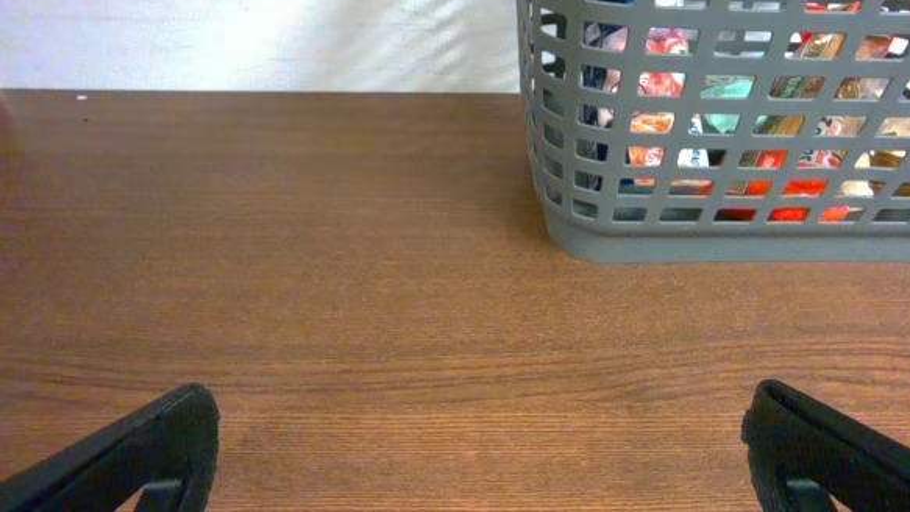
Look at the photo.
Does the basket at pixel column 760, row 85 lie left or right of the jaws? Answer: right
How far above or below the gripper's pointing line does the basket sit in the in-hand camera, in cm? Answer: 2.6 up
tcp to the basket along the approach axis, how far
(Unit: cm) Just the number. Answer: 20.0
